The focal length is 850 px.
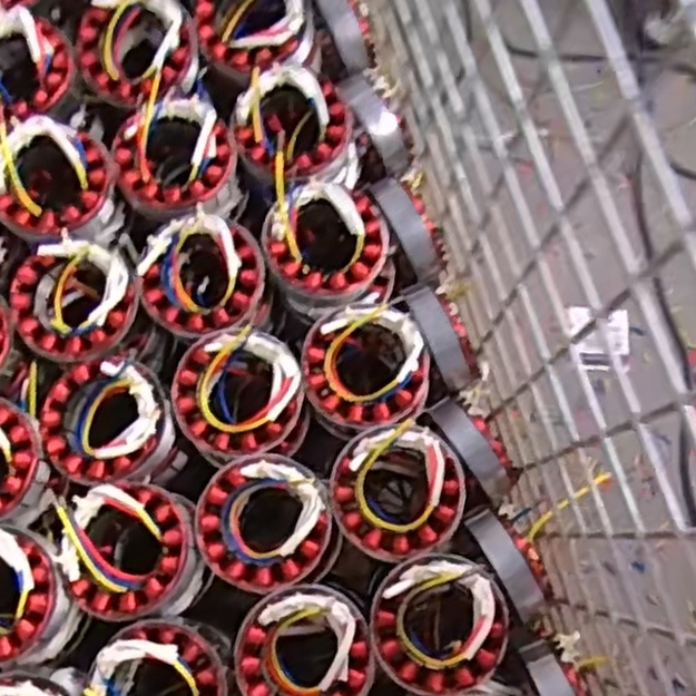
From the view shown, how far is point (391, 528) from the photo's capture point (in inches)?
21.72

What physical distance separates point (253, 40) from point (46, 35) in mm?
150

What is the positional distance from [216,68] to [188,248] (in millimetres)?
138

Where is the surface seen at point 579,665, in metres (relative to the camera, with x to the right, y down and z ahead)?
(0.157, 0.216, 0.571)

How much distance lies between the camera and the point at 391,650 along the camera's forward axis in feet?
1.743

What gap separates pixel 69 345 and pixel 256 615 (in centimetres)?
22.3

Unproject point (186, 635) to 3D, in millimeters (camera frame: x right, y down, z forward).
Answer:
(-102, 181, 529)

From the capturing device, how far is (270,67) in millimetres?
617

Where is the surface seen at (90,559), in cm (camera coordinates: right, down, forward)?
(-17.0, 14.0, 55.6)

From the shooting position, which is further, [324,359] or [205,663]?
[324,359]

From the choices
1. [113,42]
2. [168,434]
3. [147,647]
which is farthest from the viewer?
[113,42]

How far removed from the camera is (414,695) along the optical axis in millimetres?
543

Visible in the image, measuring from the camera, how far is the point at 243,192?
64.8 cm

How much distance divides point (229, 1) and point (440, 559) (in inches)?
17.18

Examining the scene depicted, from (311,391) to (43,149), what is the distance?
0.905 feet

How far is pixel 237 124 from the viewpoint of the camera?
0.620 metres

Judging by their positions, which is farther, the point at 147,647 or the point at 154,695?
the point at 154,695

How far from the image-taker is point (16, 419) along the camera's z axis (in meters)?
0.571

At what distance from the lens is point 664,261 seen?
1027 millimetres

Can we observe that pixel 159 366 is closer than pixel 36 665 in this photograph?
No

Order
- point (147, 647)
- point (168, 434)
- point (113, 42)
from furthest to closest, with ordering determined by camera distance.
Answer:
point (113, 42), point (168, 434), point (147, 647)

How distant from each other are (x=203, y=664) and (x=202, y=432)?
0.487 feet

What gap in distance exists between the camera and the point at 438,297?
635 millimetres
